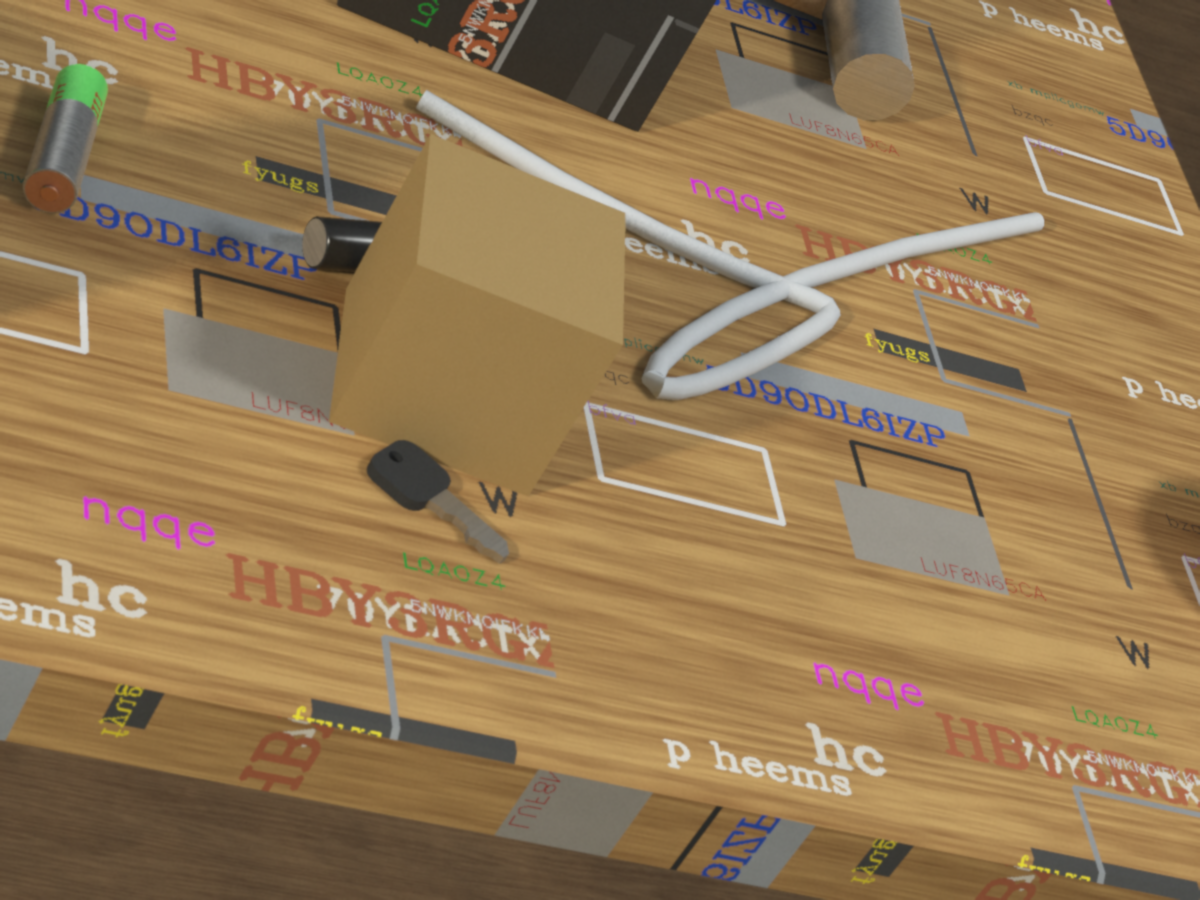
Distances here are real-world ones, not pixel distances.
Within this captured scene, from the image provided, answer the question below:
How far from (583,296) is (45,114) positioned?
155mm

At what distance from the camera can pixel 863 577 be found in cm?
86.7

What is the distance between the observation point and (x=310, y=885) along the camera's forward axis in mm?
2008

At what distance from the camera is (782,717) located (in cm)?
80.9

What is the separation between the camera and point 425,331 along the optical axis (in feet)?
2.60

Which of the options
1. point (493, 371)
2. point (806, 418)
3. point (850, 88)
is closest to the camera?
point (493, 371)

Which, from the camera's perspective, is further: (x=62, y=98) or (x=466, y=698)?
(x=62, y=98)

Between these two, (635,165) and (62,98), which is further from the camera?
(635,165)

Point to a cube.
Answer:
(481, 316)

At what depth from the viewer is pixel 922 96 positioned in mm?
1076

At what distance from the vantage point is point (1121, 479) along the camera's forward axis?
0.96 m

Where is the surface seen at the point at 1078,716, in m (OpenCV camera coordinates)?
(0.132, 0.073, 0.866)

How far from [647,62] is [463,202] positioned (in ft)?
0.56

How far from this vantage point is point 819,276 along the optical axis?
3.134 feet

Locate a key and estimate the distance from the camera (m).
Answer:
(431,492), 0.803 m

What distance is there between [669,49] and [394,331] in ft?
0.67

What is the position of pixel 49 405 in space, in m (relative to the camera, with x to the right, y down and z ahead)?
(-0.134, -0.011, 0.767)

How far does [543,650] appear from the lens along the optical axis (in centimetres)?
78.5

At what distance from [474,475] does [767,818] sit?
0.12m
